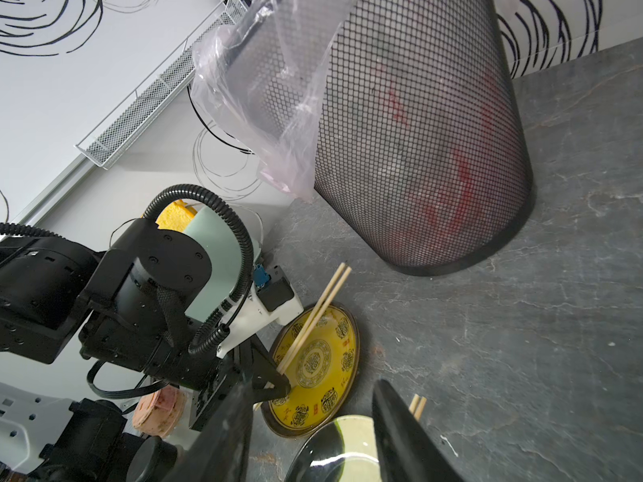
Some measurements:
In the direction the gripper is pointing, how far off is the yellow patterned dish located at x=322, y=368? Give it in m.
0.153 meters

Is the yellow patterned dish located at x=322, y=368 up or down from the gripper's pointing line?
down

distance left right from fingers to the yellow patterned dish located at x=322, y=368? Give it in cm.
right: 1.2 centimeters

